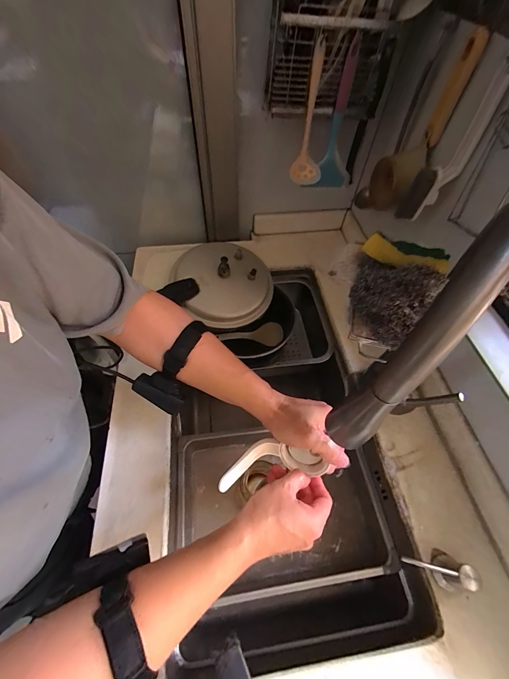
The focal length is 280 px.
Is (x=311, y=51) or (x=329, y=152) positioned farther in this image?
(x=329, y=152)

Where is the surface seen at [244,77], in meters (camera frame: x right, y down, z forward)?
(-0.024, -0.594, 0.636)

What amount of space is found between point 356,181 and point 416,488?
652mm

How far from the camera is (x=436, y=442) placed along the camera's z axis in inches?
19.44

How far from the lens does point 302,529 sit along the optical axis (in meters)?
0.31

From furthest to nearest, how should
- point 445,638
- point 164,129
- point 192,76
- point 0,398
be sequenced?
1. point 164,129
2. point 192,76
3. point 445,638
4. point 0,398

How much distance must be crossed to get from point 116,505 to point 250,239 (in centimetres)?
69.9

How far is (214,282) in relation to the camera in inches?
25.42

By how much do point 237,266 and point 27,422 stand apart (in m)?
0.50

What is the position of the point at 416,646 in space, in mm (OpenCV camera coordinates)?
(208, 394, 360)

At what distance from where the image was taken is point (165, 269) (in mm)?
756

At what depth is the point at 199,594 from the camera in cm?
24.9

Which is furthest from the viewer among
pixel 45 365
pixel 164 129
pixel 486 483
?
pixel 164 129

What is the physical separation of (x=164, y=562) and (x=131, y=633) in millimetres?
59

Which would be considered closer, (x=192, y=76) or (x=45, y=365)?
(x=45, y=365)

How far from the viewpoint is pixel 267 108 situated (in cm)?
53.8

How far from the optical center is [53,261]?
0.831 ft

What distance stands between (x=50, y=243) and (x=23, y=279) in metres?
0.04

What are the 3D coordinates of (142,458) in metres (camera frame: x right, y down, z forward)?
(-0.186, 0.198, 0.466)

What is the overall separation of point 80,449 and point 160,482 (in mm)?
147

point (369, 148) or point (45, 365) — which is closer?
point (45, 365)

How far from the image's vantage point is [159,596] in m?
0.24

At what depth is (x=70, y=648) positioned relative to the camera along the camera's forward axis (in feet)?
0.67
